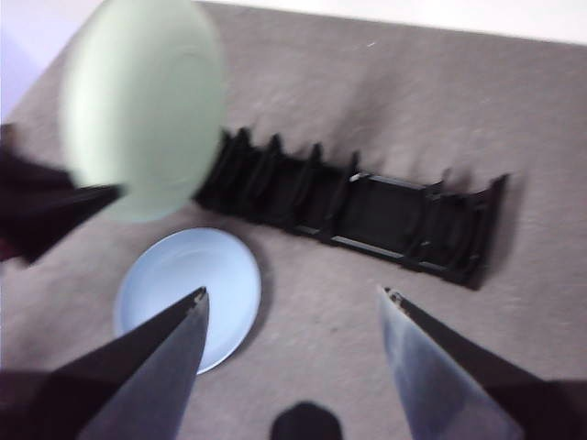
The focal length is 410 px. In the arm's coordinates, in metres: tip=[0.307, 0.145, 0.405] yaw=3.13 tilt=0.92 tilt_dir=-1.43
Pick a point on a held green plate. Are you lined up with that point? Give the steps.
Held green plate: at (141, 105)
Where the gripper would land if it went straight down: (367, 426)
Gap right in the picture: about -0.157 m
Gap up in the picture: about 0.218 m
Picture right, in the arm's axes = (cos(yaw), sin(yaw)) = (cos(3.13), sin(3.13)) = (-1.000, 0.012)
Picture up, in the arm's axes = (-sin(yaw), cos(yaw)) = (-0.012, -1.000)
Move = gap right * picture right + gap up * picture up = -0.157 * (-1.000, 0.012) + 0.218 * (-0.012, -1.000) = (0.154, -0.220) m
Goal = tip + move = (0.307, 0.145) + (0.154, -0.220) = (0.461, -0.075) m
Distance to move = sqrt(0.154^2 + (-0.220)^2) = 0.269 m
Lined up (within 0.02 m)? 0.269 >= 0.02, so no
